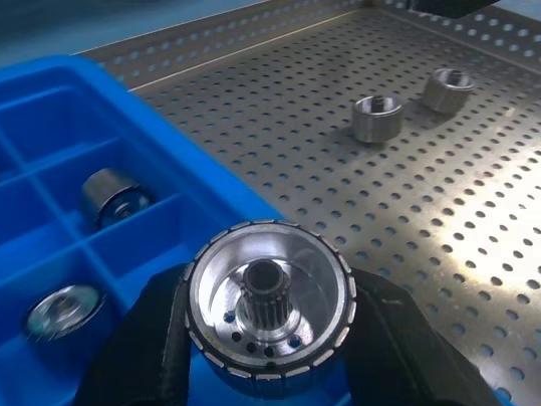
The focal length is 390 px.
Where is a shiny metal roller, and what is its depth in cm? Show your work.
Pixel: (269, 307)
Edges: (211, 241), (329, 367)
Size in pixels = √((329 - 211)² + (367 - 241)²) = 173 px
Real size ≈ 3.7 cm
Depth = focal length × real size / size in pixels = 390 × 3.7 / 173 = 8.3 cm
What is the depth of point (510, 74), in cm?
37.4
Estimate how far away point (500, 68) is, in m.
0.382
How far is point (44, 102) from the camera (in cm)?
22.5
